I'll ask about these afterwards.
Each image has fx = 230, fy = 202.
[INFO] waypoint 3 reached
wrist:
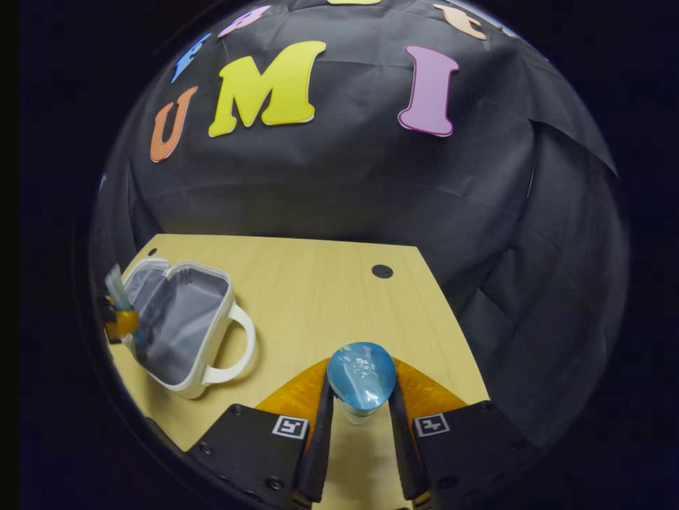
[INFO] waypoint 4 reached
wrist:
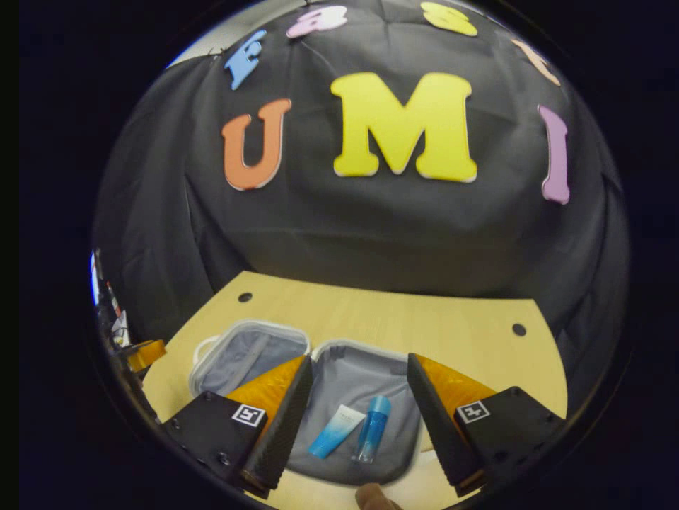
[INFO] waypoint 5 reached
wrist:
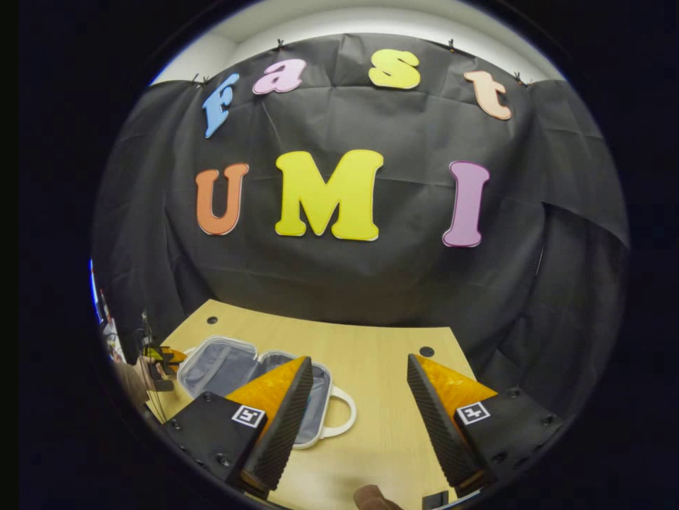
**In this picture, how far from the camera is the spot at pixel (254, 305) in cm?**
89.6 centimeters.

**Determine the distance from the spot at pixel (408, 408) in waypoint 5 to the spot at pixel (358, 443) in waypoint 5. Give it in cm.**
17.7 centimeters.

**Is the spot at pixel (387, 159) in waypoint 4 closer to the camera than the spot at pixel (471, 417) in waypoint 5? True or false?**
False.

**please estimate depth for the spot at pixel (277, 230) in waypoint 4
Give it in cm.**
70.5 centimeters.

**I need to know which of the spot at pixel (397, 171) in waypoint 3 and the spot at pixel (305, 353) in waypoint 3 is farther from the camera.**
The spot at pixel (397, 171) in waypoint 3.

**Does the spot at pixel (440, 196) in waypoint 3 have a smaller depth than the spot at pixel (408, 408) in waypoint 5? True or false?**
False.

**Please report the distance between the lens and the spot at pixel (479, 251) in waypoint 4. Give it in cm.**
55.4 centimeters.

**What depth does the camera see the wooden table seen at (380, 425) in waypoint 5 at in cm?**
40.6 centimeters.

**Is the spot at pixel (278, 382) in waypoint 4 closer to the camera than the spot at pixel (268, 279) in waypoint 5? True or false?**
True.

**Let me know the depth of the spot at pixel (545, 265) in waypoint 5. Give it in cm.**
67.6 centimeters.

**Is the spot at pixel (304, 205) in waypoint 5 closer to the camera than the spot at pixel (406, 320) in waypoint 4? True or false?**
False.

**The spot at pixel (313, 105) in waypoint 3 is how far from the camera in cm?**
50.1 centimeters.

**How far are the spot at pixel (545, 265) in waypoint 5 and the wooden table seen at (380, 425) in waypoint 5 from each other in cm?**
90.9 centimeters.

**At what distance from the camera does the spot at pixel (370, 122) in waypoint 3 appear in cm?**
52.1 centimeters.

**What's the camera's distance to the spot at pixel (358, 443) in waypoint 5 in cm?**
35.0 centimeters.

